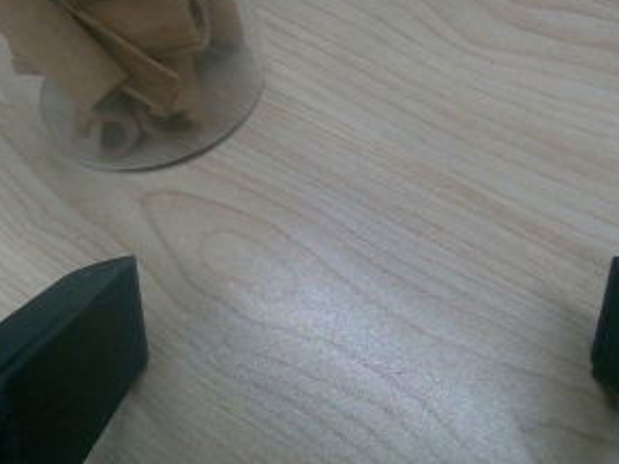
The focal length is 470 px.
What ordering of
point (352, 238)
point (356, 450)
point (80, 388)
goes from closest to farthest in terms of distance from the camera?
point (80, 388), point (356, 450), point (352, 238)

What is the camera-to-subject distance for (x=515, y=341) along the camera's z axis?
0.095 meters

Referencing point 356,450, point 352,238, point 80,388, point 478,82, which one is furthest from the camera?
point 478,82

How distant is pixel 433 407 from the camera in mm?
90

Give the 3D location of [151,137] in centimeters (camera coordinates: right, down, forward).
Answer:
(-3.7, -2.2, 11.1)

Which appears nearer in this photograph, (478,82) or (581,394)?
(581,394)

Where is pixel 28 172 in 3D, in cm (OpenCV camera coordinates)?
(-7.1, -1.5, 12.1)

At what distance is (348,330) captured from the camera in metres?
0.098

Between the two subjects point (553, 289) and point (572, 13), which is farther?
point (572, 13)

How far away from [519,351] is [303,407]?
1.81 inches

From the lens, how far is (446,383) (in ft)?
0.302

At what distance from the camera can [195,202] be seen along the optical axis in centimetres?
11.5

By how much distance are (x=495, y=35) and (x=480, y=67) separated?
1.5cm

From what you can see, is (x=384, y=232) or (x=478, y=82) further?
(x=478, y=82)

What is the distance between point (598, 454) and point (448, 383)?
30mm

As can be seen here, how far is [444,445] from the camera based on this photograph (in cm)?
8.7

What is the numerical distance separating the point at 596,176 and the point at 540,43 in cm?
4.8

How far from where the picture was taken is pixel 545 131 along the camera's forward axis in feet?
0.396

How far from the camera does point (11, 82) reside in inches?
3.90

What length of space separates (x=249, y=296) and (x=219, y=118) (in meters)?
0.046

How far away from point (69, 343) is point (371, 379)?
5.6 centimetres

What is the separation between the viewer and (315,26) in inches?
5.63

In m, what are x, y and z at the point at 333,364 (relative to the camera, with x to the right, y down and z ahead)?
(0.005, 0.027, 0.095)
